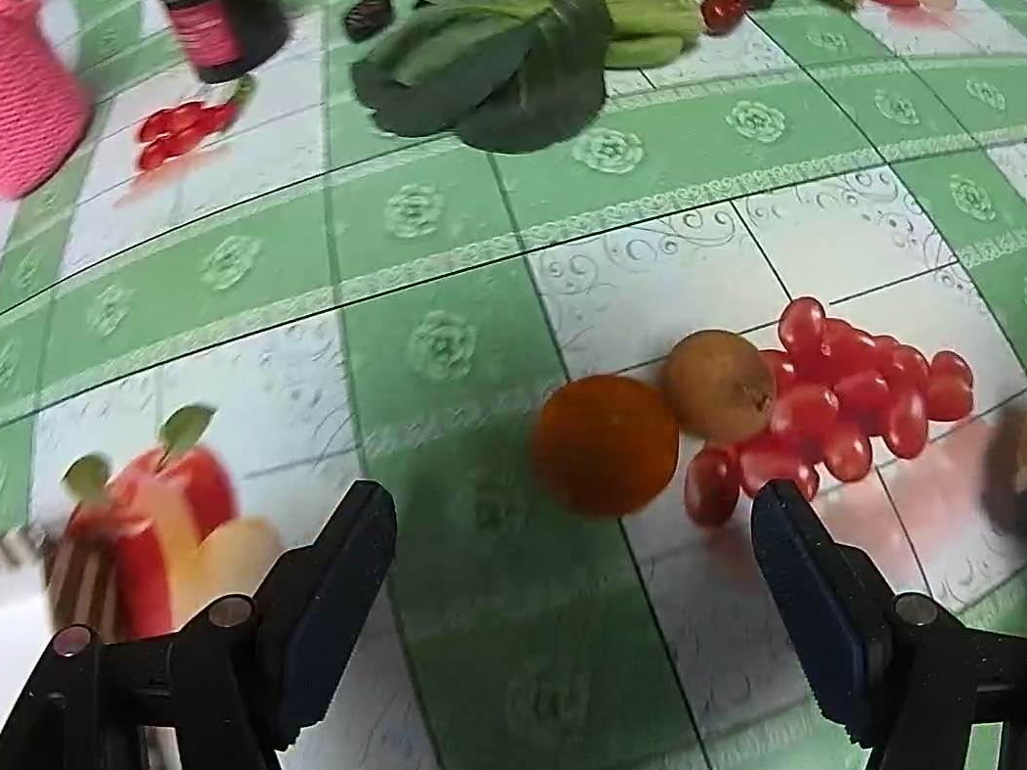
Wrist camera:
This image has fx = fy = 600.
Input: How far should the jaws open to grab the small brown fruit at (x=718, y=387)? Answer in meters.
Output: 0.024 m.
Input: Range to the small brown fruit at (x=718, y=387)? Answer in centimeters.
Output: 13.0 cm.
